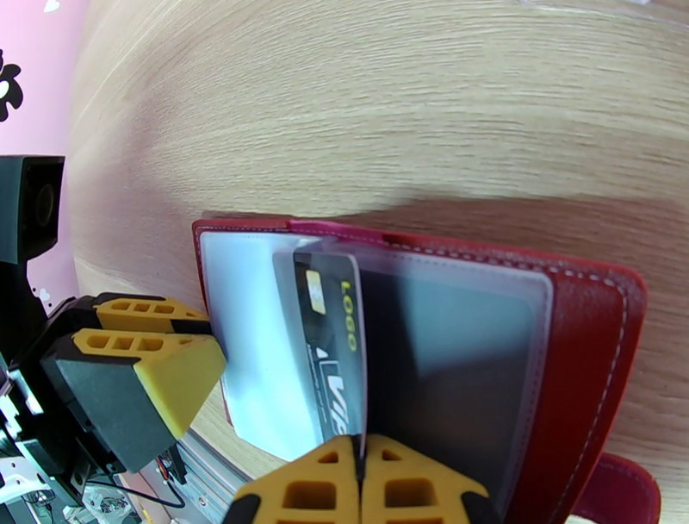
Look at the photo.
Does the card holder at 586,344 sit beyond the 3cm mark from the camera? Yes
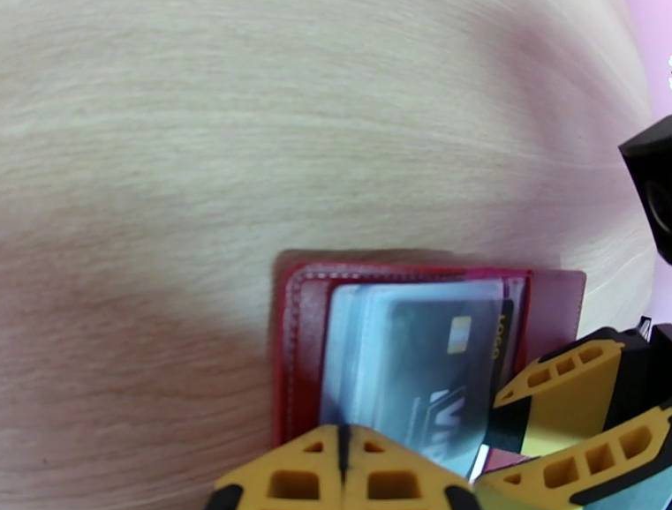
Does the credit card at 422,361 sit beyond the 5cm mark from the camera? Yes
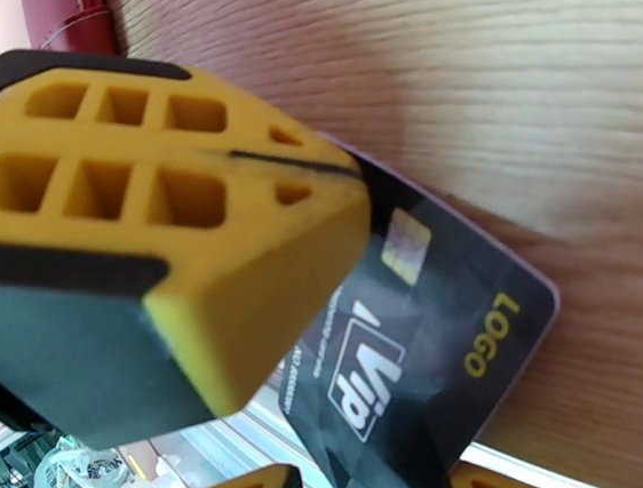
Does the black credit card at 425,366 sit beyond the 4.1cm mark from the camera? Yes
